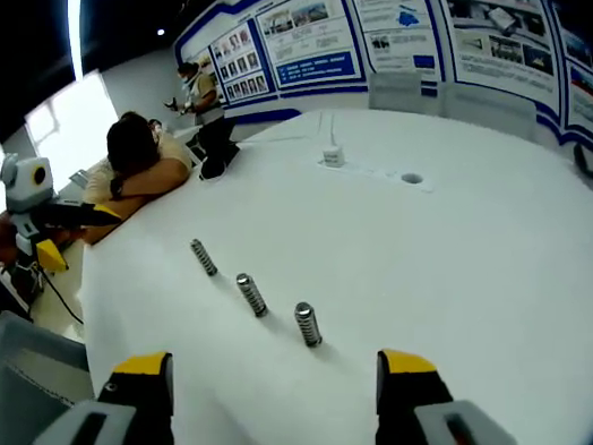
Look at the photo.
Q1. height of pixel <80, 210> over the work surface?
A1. About 16.1 cm

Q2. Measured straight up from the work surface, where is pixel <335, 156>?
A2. About 2.9 cm

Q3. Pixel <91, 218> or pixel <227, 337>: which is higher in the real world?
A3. Pixel <91, 218>

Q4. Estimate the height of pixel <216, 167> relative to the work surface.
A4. About 1.8 cm

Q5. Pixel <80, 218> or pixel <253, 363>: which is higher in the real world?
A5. Pixel <80, 218>

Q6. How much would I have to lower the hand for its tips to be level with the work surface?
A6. About 8.2 cm

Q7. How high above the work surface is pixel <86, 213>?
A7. About 15.3 cm

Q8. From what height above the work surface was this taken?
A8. About 20.7 cm

